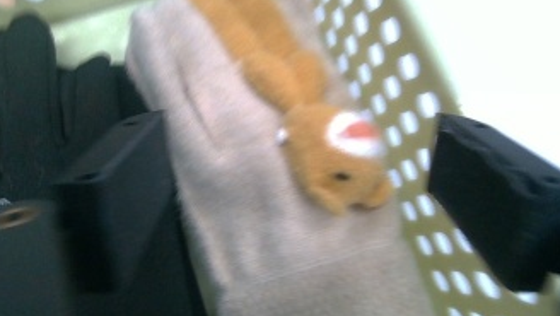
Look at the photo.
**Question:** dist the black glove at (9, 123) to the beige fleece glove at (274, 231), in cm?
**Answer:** ~12.9 cm

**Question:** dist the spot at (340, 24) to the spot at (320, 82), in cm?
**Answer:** ~2.9 cm

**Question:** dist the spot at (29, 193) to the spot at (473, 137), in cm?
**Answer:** ~17.0 cm

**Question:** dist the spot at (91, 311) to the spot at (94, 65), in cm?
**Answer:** ~11.3 cm

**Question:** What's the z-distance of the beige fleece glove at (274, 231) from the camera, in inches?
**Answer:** Somewhere near 6.2 in.

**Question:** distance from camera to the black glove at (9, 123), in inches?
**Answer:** That's 6.5 in.

